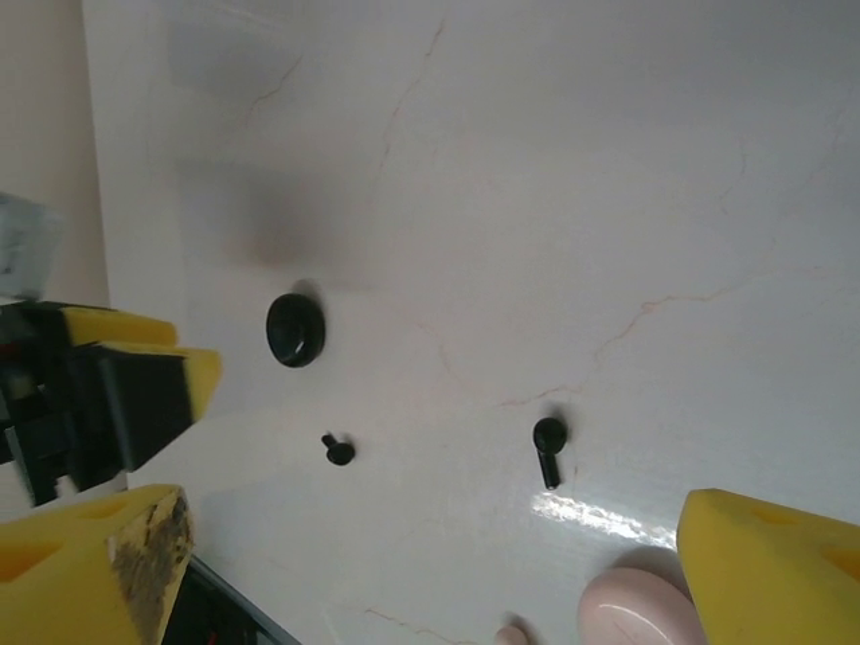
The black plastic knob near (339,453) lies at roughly 329 millimeters from the camera.
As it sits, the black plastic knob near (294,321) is 21 millimeters tall.
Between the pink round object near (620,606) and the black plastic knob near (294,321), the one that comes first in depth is the pink round object.
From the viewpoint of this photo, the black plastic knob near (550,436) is 219 millimeters away.
